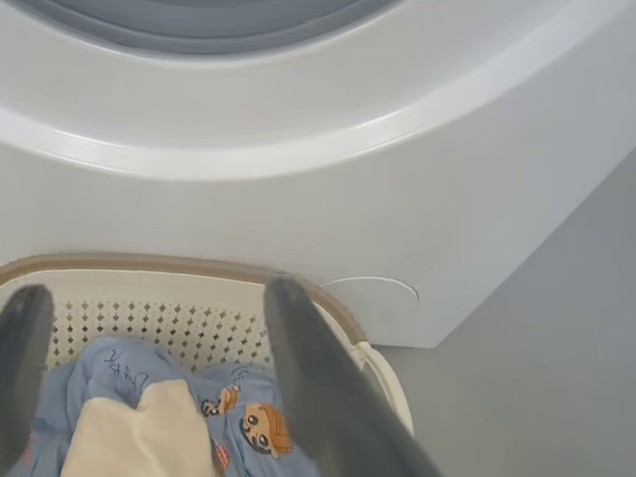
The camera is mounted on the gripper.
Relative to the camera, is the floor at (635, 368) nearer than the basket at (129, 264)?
no
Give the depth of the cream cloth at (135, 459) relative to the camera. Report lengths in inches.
13.2 in
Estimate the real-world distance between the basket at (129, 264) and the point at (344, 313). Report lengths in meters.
0.160 m
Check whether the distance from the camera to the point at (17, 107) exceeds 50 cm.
no
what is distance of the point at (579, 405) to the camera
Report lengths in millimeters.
618 mm
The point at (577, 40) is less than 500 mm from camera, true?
yes
